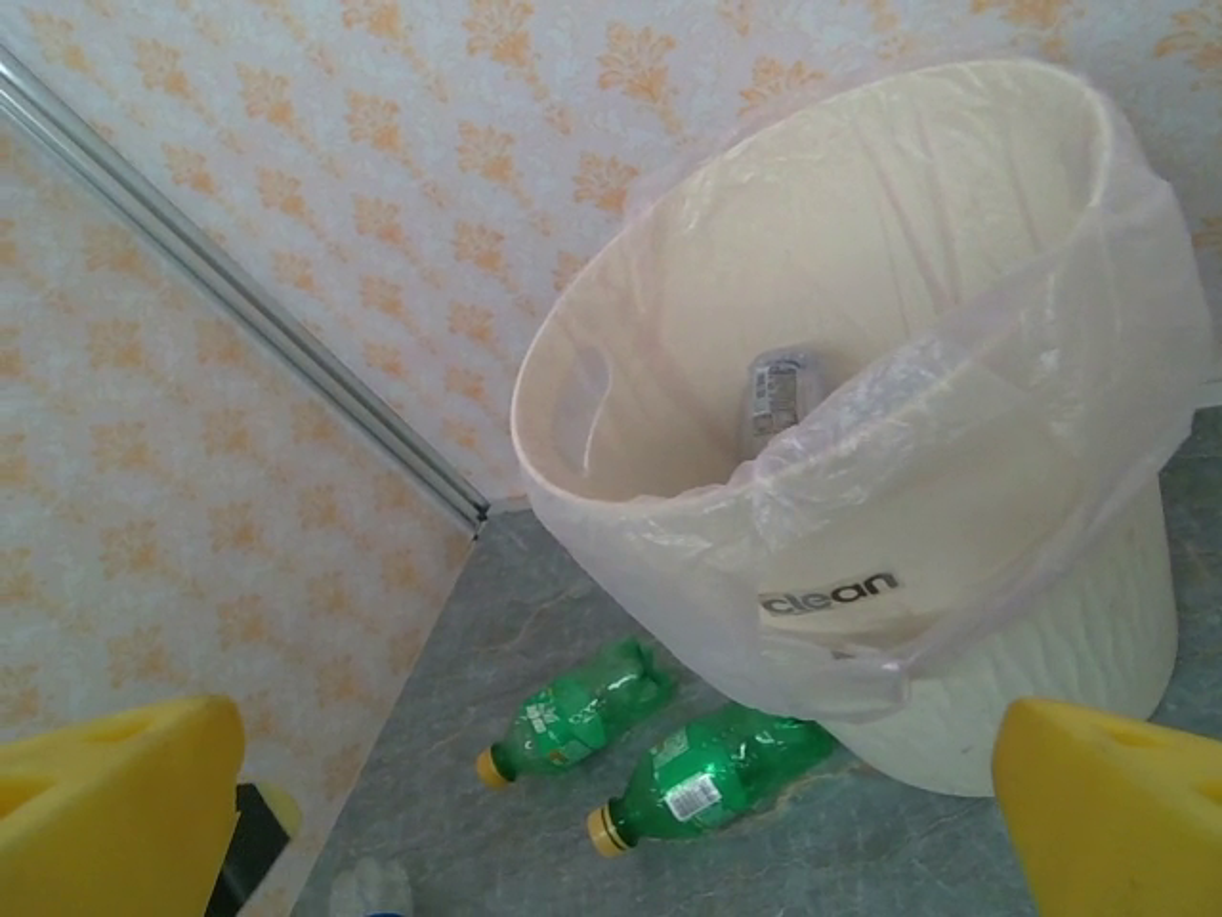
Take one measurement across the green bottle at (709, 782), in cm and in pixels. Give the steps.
Actual size: about 6.1 cm
Edge pixels: (678, 730), (731, 820)
Size in pixels = sqrt((731 - 678)^2 + (820 - 730)^2) = 104 px
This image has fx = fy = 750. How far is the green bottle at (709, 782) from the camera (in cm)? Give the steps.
Depth = focal length * actual size / size in pixels = 750 * 6.1 / 104 = 44.0 cm
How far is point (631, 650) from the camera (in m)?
0.559
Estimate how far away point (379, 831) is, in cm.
65.5
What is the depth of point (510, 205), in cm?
59.3
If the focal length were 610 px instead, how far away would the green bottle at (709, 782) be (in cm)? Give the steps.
Depth = focal length * actual size / size in pixels = 610 * 6.1 / 104 = 35.8 cm
